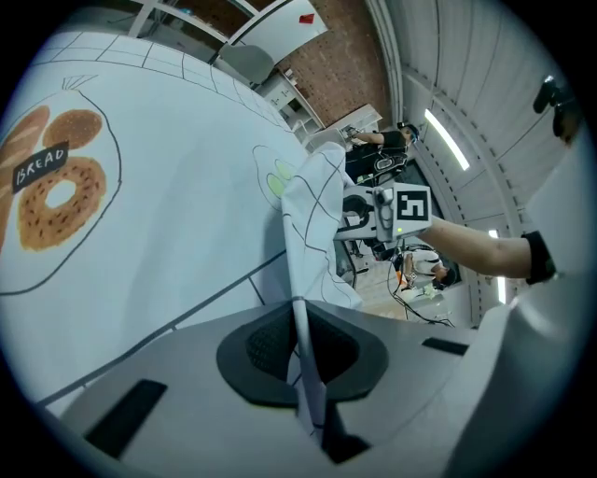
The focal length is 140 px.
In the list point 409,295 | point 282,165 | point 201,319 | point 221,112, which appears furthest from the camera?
point 409,295

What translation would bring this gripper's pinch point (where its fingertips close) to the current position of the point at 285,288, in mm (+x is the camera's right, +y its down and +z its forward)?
(-18, 6, 40)

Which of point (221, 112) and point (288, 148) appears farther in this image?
point (288, 148)

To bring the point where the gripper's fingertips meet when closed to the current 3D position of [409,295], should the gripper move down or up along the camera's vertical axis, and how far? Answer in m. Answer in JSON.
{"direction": "down", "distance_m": 0.494}

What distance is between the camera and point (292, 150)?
0.33 meters

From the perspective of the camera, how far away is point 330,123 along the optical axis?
248.5 centimetres

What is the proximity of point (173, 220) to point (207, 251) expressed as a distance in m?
0.03

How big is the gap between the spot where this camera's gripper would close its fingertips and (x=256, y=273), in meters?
0.05

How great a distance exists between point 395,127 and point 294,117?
307.3 cm

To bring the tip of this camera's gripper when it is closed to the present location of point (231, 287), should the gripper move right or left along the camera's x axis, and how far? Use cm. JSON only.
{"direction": "left", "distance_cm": 5.8}

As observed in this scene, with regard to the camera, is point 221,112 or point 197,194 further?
point 221,112

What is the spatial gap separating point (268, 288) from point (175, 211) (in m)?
0.10

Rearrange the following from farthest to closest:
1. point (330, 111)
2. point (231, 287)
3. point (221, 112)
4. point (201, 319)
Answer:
point (330, 111), point (221, 112), point (231, 287), point (201, 319)

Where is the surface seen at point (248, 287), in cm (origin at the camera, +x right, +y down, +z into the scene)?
(-4.0, 4.6, 11.5)

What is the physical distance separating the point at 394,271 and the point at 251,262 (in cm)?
135.0

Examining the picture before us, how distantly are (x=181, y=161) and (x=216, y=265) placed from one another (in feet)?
0.32

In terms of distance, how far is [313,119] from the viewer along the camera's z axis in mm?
2036

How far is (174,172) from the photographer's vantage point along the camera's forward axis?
0.292ft

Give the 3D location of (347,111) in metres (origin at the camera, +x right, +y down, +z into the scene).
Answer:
(1.121, -2.601, 2.295)

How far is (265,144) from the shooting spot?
230 millimetres

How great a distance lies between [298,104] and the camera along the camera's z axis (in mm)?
2034

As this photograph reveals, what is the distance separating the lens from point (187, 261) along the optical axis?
0.275 feet

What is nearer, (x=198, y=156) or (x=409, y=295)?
(x=198, y=156)

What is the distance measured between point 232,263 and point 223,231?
29 millimetres

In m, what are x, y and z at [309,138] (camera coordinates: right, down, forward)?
(0.173, -1.123, 1.452)

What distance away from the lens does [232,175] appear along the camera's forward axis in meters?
0.15

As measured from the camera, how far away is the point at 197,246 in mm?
93
